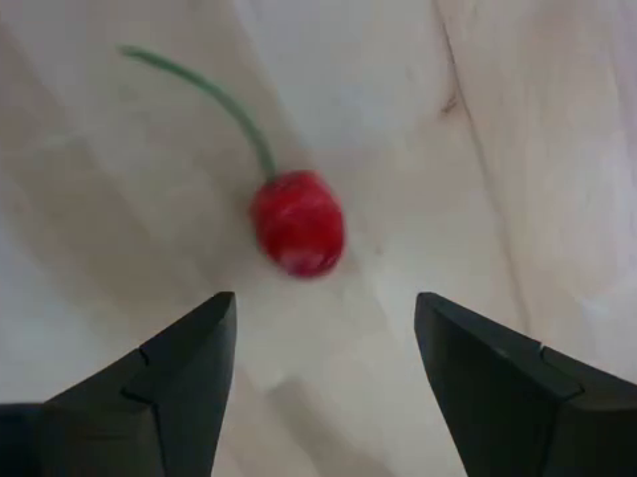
the surface at (211, 100)-the surface at (329, 329) closer to camera: The surface at (211, 100).
real distance the green stem at pixel (234, 107) to the surface at (435, 159): 2.1 inches.
camera-to-surface at (435, 159) distance: 4.6 inches.
camera distance difference the surface at (583, 49) vs the surface at (36, 171): 1.0 inches.
lens-to-green stem at pixel (234, 107) distance: 3.9 inches.
